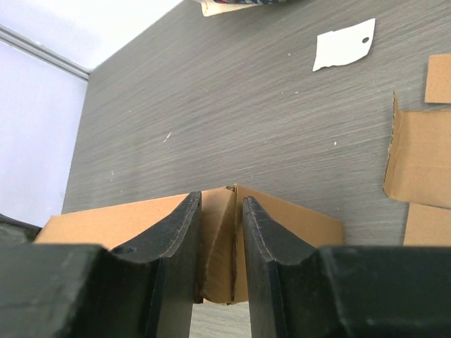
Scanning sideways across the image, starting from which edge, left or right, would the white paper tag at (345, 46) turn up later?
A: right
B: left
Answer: B
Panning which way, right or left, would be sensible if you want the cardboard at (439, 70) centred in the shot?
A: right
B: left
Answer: A
